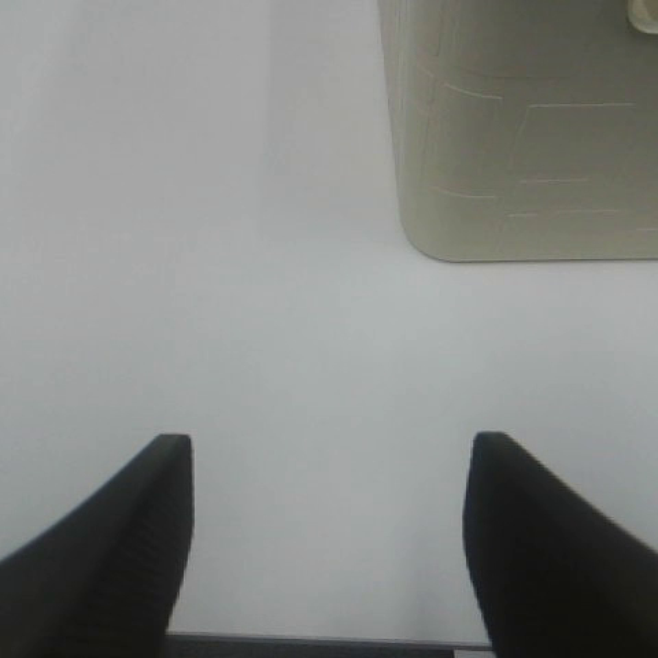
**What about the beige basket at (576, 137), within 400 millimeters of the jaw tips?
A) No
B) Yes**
B

